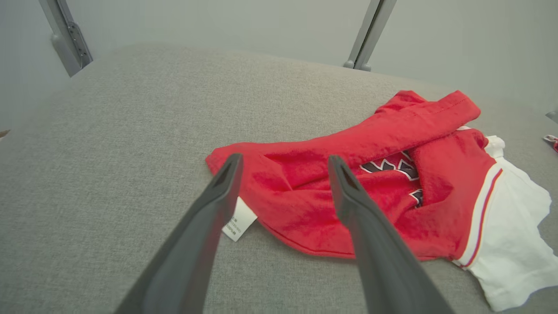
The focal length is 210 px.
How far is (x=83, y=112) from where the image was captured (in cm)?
24.7

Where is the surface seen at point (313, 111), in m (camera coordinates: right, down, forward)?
(0.049, -0.055, 0.303)

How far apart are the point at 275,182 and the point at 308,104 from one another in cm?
15.9

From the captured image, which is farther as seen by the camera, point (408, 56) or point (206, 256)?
point (408, 56)

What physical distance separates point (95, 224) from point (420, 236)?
0.941 feet

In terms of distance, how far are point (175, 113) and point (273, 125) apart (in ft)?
0.400

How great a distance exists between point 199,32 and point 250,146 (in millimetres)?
687

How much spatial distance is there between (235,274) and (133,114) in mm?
218

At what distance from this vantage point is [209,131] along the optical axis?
24.9cm

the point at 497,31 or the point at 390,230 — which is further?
the point at 497,31

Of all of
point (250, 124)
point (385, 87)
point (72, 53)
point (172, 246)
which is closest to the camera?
point (172, 246)

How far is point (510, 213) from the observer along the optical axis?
22.2 cm

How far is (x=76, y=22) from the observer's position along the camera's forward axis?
0.667 metres

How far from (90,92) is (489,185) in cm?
50.9

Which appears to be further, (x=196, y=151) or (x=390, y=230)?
(x=196, y=151)

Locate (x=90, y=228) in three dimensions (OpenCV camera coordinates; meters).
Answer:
(-0.154, 0.064, 0.167)

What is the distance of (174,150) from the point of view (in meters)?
0.225

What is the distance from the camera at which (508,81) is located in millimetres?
846

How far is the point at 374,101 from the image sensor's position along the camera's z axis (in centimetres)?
35.0

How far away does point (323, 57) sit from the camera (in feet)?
2.589

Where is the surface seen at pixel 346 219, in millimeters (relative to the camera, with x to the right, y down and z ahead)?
(26, 27, 83)

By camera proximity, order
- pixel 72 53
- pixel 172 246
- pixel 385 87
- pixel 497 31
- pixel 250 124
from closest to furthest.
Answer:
pixel 172 246 < pixel 250 124 < pixel 385 87 < pixel 72 53 < pixel 497 31

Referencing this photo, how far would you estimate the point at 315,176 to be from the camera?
0.208m
